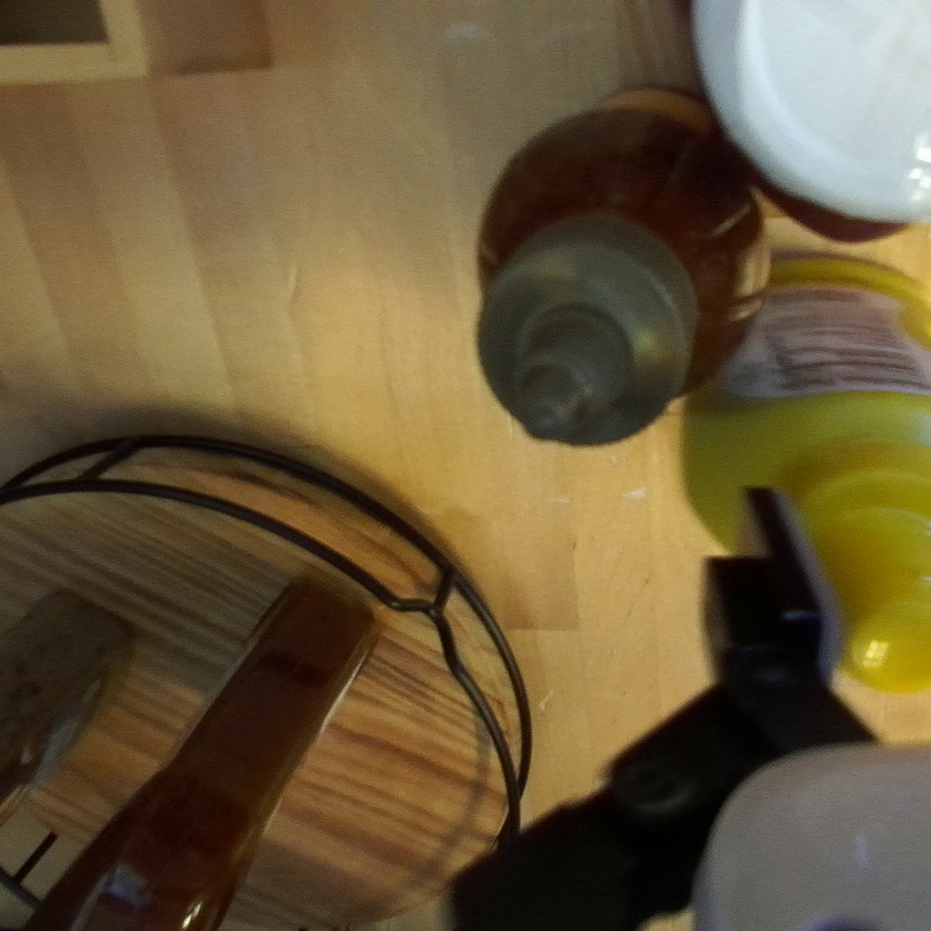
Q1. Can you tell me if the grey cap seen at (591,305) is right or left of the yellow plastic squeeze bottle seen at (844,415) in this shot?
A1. left

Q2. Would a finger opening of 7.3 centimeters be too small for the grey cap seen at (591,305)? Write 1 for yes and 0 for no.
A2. 0

